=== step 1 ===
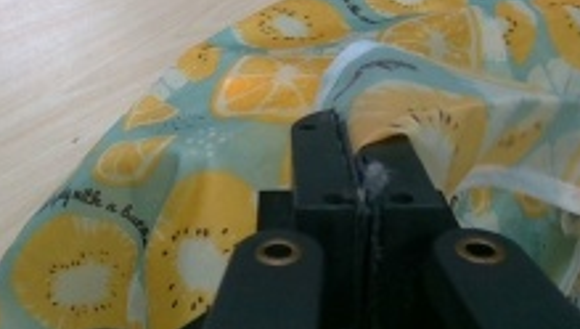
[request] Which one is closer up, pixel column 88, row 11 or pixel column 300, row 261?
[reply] Pixel column 300, row 261
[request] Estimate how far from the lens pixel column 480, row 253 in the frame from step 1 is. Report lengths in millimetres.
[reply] Around 73 mm
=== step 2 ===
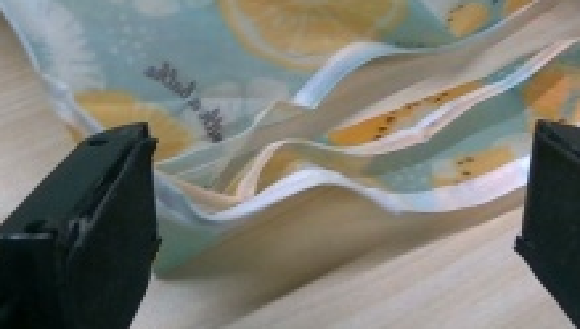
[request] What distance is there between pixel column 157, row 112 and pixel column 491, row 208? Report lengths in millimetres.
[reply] Around 92 mm
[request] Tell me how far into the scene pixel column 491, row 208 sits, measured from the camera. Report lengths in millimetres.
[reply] Around 157 mm
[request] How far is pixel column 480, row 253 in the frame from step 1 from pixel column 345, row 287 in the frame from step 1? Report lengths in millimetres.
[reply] Around 20 mm
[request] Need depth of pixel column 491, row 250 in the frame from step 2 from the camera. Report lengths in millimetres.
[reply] Around 153 mm
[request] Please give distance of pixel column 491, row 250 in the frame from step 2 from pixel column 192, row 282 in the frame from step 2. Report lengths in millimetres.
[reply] Around 78 mm
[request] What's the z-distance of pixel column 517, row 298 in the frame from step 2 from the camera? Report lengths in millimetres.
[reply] Around 147 mm
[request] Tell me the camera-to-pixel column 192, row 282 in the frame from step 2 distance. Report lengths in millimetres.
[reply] Around 147 mm
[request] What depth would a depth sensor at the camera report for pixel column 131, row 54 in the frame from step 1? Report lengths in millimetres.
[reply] Around 347 mm
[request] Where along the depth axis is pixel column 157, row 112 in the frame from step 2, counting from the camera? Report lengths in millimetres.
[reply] Around 127 mm
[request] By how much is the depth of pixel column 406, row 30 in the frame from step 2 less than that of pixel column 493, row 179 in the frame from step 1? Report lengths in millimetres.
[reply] 42 mm
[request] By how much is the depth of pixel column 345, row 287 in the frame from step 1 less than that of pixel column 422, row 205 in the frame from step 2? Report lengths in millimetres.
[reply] 62 mm
